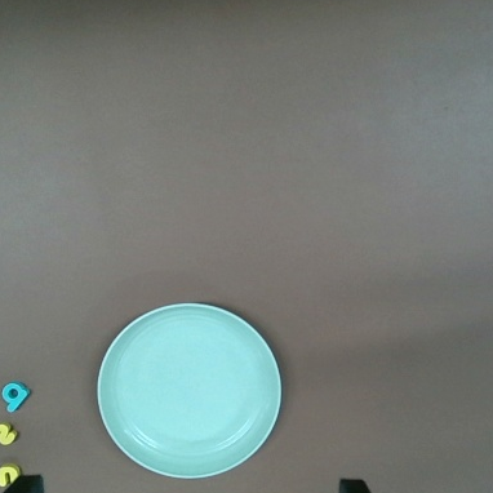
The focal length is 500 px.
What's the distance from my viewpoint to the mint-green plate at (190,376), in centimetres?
55.9

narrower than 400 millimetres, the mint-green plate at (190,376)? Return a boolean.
true

